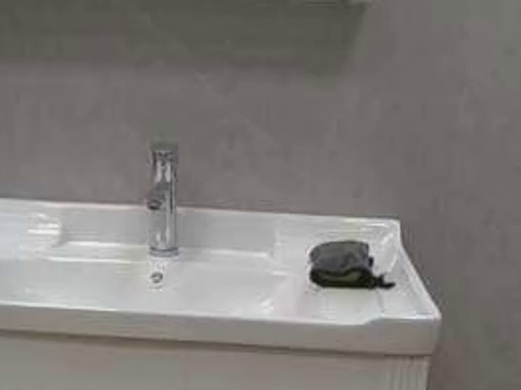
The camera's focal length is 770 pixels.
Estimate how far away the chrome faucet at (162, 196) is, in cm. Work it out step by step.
True size ≈ 18.4 cm
Edges: (162, 143), (162, 256)
Size in the image = 256 - 143 = 113 px
Distance from the camera = focal length · true size / size in the image = 770 · 18.4 / 113 = 125.4 cm
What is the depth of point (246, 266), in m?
1.245
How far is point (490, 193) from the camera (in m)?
1.276
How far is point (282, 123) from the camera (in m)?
1.269
